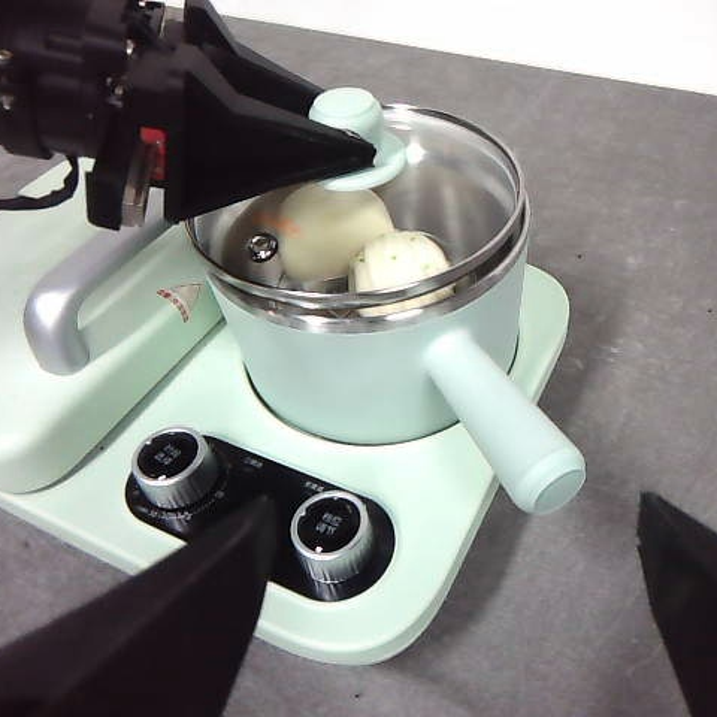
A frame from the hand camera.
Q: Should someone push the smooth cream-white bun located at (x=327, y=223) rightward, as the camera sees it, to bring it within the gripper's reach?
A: yes
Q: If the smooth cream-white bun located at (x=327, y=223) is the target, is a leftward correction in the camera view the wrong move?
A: no
